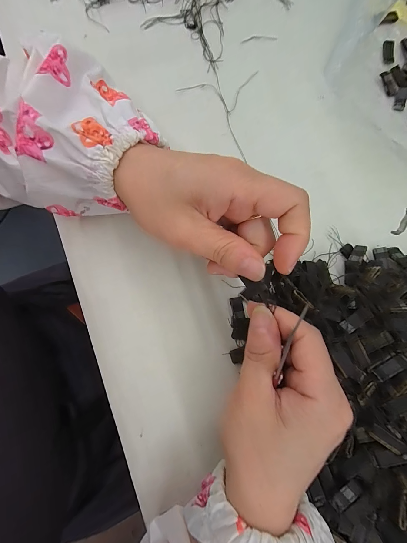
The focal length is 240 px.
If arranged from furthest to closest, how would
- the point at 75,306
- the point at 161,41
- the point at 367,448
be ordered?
1. the point at 75,306
2. the point at 161,41
3. the point at 367,448

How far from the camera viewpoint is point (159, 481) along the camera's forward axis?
0.183 metres

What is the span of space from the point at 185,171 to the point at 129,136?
0.044 meters

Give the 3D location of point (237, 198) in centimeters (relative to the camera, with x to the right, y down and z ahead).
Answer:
(1.7, -3.7, 12.2)

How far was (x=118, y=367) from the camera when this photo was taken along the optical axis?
0.197 metres

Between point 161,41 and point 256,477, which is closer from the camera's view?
point 256,477

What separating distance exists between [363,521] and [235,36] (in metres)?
0.429

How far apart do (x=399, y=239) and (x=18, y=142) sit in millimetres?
295

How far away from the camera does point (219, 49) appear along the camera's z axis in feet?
0.808

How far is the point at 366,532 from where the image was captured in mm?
165

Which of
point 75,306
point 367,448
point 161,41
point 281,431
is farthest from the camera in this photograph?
point 75,306

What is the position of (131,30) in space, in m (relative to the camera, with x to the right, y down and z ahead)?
(-0.073, -0.244, 0.246)

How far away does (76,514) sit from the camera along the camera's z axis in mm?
307

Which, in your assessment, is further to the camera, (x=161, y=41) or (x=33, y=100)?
(x=161, y=41)

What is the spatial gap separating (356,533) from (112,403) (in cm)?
19.4

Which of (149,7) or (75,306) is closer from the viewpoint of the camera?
(149,7)

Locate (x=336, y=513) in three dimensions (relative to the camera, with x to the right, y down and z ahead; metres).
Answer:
(0.094, 0.170, 0.171)

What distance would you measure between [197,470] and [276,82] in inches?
13.97

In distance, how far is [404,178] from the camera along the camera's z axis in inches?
9.13

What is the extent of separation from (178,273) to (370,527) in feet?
0.734

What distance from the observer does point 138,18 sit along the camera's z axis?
24.8 cm

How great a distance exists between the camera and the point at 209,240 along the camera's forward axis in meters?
0.134

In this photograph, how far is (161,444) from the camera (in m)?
0.189
